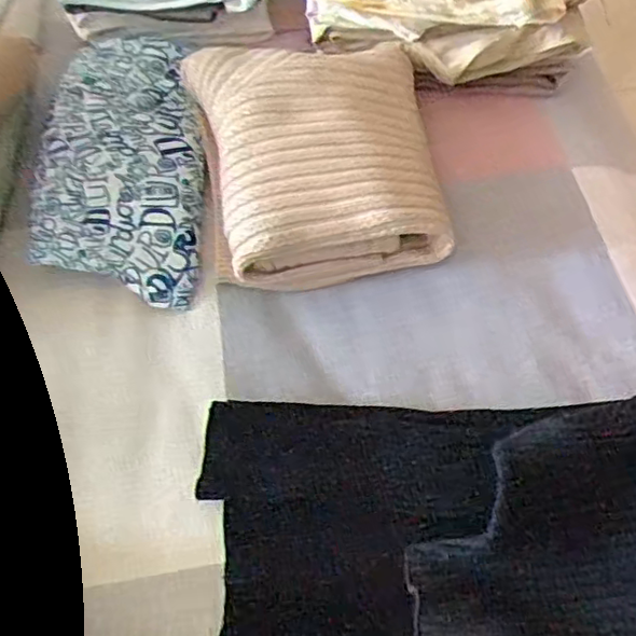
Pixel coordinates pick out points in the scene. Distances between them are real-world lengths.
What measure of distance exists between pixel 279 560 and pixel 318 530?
2.8 cm

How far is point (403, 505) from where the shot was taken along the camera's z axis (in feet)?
1.37

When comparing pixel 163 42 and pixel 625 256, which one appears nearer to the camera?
pixel 625 256

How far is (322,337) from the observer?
494 millimetres

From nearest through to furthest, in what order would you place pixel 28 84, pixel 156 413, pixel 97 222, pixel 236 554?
pixel 236 554, pixel 156 413, pixel 97 222, pixel 28 84

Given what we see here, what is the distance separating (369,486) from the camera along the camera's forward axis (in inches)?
16.71

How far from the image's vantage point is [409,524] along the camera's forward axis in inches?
16.23

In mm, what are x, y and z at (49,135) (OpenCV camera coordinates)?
(-221, -150, 567)

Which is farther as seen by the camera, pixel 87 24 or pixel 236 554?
pixel 87 24

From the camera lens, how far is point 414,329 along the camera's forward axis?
1.630 ft

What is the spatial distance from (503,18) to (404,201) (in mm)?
208

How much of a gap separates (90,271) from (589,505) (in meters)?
0.38

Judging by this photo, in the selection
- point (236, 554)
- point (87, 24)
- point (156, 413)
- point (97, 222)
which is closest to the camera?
point (236, 554)

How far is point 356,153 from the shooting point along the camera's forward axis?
513mm

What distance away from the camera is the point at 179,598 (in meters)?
0.41

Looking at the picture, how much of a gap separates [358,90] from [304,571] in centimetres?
37.1

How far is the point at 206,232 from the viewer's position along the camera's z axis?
0.53 m

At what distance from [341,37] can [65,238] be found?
0.30m

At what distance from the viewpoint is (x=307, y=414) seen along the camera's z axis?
1.481 feet

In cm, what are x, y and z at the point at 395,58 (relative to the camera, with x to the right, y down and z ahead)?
(6.8, -23.0, 60.1)

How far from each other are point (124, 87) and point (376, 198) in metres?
0.26

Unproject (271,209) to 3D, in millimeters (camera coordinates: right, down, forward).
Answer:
(-33, -77, 486)
